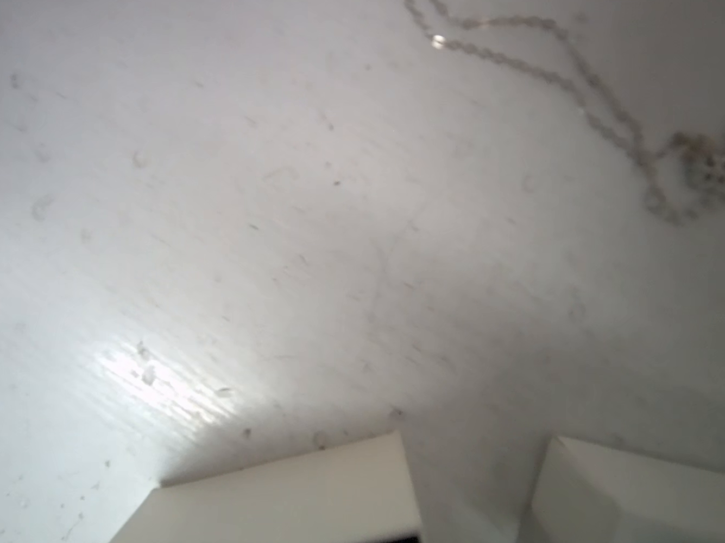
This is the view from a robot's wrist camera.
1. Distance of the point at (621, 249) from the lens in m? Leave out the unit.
0.095
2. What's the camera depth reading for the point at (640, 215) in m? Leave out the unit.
0.095
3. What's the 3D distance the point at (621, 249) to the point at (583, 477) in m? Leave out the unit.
0.050
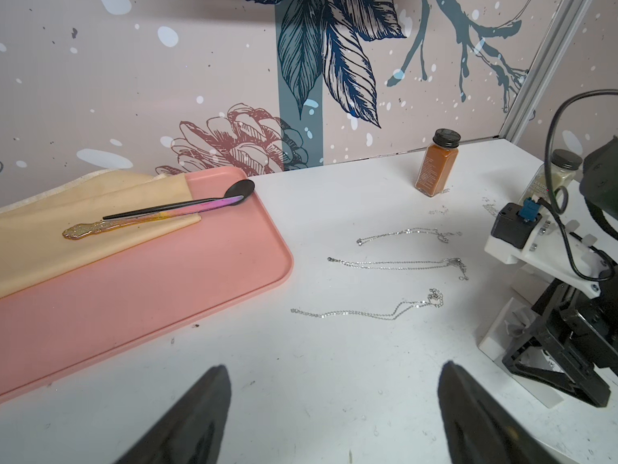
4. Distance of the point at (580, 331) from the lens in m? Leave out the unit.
0.199
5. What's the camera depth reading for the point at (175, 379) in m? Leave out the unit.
0.271
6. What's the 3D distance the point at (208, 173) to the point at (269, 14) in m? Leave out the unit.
0.254
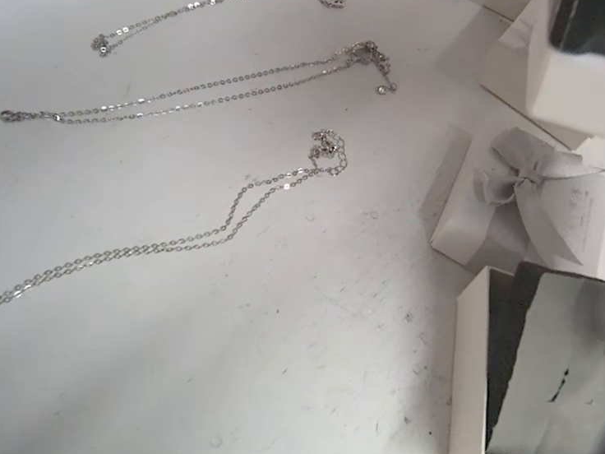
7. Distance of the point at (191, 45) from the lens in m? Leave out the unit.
0.302
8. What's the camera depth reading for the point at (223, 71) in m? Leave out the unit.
0.297
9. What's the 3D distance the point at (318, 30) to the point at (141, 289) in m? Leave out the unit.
0.175
